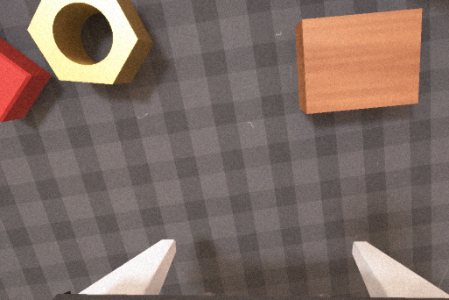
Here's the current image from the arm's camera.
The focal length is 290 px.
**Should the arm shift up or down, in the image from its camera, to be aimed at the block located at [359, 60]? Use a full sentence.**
In the camera picture, the jaws need to travel toward the block located at [359, 60] by going up.

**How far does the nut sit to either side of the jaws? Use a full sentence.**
I need to move sideways to line up with the nut, and the move is 8.7 cm to the left.

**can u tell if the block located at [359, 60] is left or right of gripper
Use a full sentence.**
To center on the block located at [359, 60], the arm must translate right.

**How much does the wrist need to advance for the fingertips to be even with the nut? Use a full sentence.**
The approach depth from the fingertips to the nut is about 1.8 cm.

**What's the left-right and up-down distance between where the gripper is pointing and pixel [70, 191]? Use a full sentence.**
Relative to where the gripper currently aims, pixel [70, 191] lies 10.5 cm to the left and 1.6 cm up.

